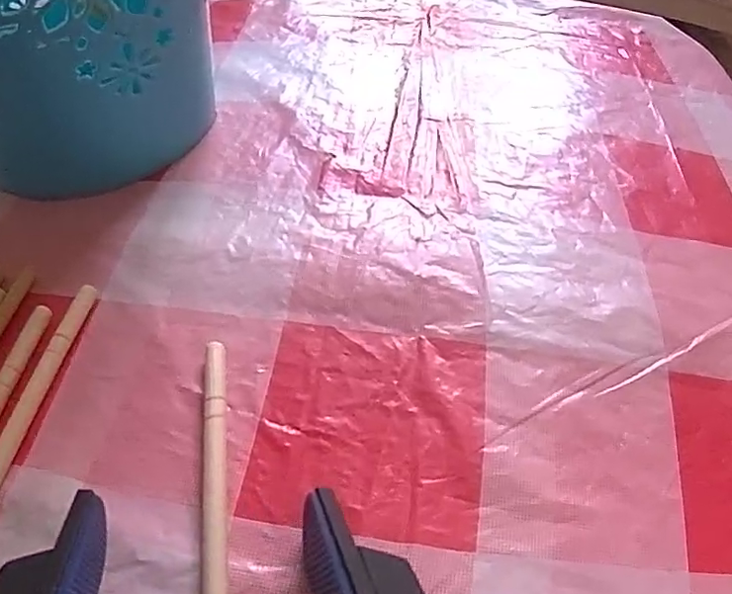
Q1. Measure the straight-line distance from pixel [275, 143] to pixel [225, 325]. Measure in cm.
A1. 8.7

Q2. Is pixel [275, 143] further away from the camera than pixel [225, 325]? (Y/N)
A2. Y

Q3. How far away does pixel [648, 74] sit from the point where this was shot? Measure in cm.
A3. 27.0

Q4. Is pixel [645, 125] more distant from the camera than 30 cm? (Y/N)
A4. N

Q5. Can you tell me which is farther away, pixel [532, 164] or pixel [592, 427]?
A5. pixel [532, 164]

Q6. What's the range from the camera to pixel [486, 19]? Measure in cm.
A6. 30.0

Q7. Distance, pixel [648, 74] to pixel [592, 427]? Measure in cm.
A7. 21.0

